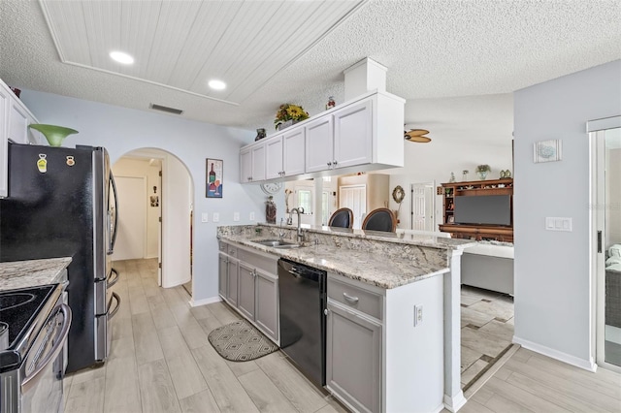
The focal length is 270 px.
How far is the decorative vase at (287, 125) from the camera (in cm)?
307.7
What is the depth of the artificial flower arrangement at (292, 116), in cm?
303.1
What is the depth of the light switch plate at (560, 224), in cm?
237.7
